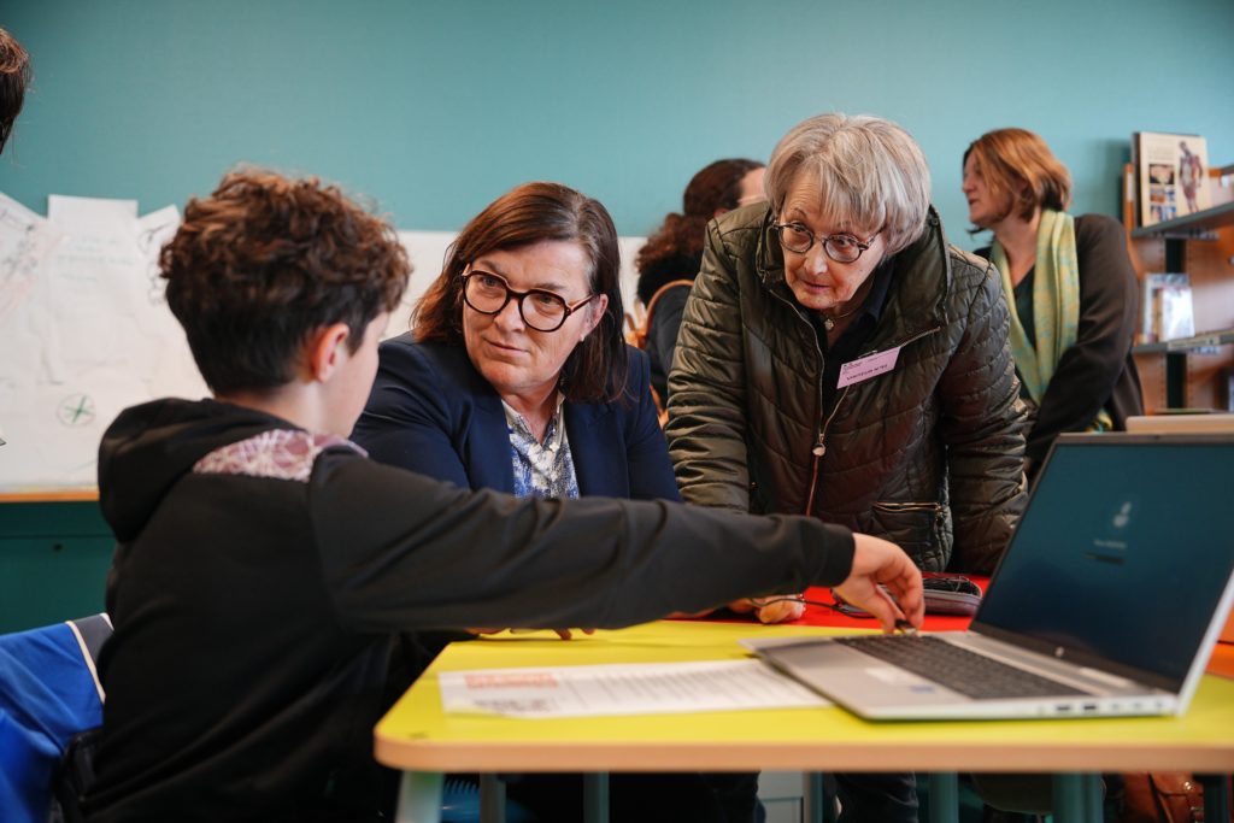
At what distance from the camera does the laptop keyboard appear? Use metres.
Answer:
1.37 m.
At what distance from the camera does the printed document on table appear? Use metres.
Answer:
1.34 m.
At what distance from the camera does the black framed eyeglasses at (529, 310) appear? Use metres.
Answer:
1.85 m.
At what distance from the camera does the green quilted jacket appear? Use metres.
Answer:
1.98 m.
